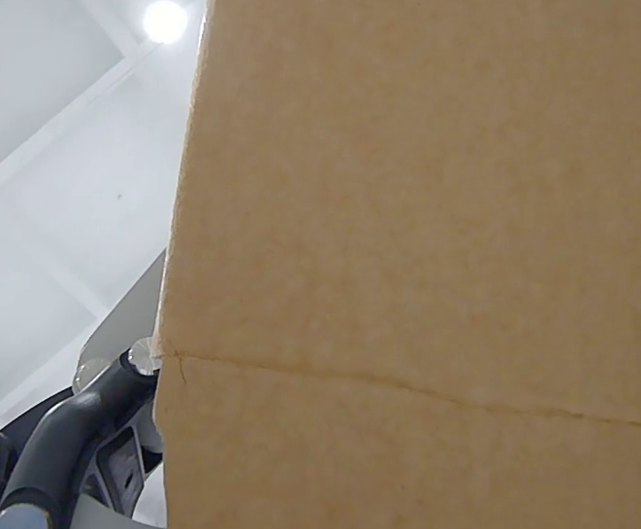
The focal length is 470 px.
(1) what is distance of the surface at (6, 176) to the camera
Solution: 3.48 meters.
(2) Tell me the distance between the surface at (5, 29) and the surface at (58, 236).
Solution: 1.84 meters.
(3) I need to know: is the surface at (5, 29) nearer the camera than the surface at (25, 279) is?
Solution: Yes.
